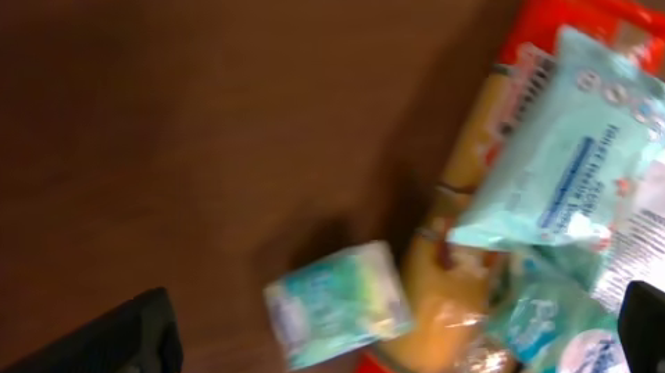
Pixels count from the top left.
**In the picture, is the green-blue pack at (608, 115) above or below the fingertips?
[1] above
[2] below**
1

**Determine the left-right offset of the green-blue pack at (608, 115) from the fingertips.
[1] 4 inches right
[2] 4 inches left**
1

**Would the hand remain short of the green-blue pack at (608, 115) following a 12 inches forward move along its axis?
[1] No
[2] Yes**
1

